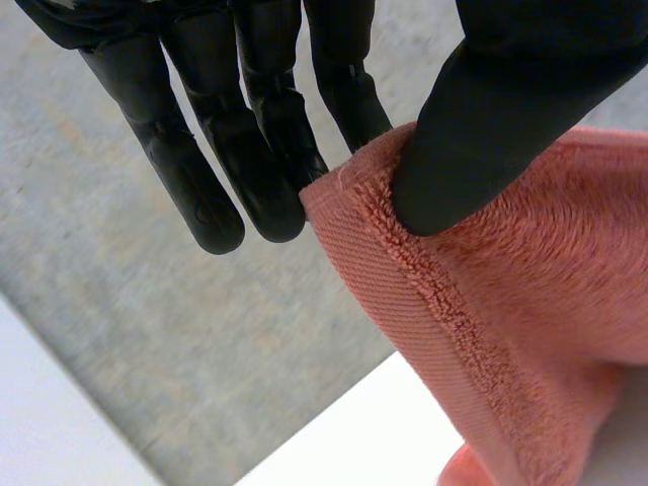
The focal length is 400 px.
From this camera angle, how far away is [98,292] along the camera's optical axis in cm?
59.9

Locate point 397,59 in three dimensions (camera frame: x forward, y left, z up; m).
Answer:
(0.671, -0.123, 0.318)

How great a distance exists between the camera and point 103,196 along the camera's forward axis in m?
0.598

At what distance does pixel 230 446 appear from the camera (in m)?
0.633

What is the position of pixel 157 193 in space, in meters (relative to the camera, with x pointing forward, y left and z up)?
(0.609, 0.257, 0.081)

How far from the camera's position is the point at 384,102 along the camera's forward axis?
66.9cm

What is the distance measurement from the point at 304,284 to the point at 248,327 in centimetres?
11.2

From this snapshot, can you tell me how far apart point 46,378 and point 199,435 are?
236mm

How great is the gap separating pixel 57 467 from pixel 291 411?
318mm

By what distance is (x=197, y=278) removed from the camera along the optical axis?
620 mm

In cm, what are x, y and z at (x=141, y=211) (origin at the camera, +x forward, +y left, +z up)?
(60.6, 28.1, 5.4)

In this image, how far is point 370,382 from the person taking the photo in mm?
633

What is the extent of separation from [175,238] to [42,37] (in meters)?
0.347

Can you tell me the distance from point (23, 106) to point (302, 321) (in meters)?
0.524

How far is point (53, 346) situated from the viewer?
23.20 inches

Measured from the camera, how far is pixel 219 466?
2.068 feet

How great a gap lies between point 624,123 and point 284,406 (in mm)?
806

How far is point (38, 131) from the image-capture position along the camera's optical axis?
22.88 inches
